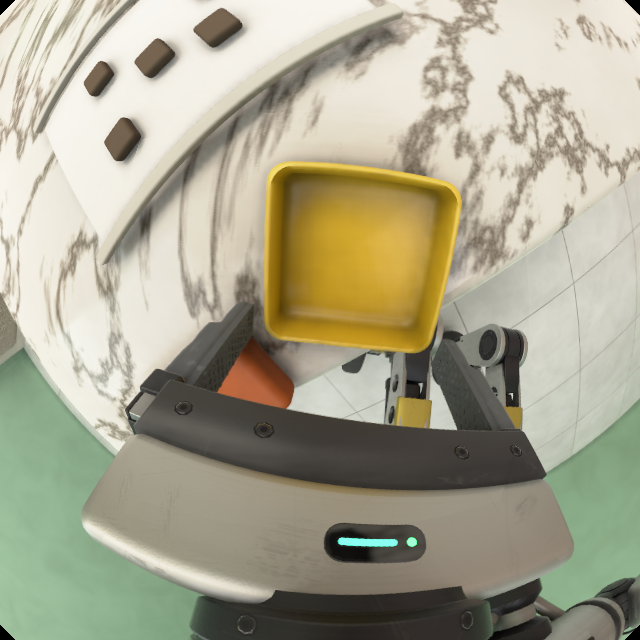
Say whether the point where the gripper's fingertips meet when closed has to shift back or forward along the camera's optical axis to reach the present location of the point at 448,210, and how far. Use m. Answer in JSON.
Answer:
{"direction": "back", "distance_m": 0.039}

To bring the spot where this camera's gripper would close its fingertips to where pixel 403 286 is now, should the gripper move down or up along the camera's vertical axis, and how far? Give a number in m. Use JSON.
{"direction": "up", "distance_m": 0.029}

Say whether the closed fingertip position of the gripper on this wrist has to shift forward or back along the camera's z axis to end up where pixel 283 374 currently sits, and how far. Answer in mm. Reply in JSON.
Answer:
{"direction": "forward", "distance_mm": 26}

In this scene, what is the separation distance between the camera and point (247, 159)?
5.02 inches

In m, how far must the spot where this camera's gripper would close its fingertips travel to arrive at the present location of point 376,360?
0.93

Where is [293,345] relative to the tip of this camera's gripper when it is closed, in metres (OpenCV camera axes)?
(-0.034, 0.008, 0.025)

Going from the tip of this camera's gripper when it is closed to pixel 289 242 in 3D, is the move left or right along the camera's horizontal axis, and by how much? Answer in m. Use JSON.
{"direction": "left", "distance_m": 0.033}

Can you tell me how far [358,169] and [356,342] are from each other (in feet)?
0.28

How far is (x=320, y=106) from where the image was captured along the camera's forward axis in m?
0.11

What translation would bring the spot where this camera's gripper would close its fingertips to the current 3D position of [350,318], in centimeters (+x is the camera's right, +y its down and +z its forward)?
(0.2, -1.0, 0.9)

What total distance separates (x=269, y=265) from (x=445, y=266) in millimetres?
85

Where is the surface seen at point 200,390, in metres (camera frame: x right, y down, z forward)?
(-0.031, 0.018, 0.063)

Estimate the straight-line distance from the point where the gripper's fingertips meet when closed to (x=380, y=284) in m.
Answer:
0.04

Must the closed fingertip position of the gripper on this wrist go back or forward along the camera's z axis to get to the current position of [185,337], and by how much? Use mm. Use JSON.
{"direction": "forward", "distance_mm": 31}

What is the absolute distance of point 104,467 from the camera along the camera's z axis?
1.65 meters

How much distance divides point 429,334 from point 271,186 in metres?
0.11

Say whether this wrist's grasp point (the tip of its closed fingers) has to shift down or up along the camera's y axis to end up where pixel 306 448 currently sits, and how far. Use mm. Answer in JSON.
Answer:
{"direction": "down", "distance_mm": 19}

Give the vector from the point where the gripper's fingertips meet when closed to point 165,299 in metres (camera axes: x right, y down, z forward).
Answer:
(-0.128, -0.024, 0.019)

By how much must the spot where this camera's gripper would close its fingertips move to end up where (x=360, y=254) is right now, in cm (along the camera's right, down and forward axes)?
(0.6, -4.6, -0.7)

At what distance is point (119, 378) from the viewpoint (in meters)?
0.21
